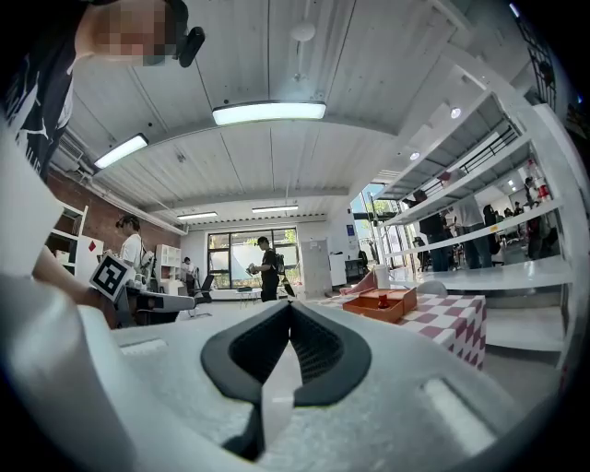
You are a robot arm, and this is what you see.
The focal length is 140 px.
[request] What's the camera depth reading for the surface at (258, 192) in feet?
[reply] It's 10.9 feet away.
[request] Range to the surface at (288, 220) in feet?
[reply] 17.2 feet.
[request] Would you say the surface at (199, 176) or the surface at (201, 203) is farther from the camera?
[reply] The surface at (201, 203) is more distant.
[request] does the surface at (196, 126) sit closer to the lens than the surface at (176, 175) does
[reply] yes
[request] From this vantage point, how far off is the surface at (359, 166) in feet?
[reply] 8.8 feet.
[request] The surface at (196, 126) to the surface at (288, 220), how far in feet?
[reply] 13.7 feet
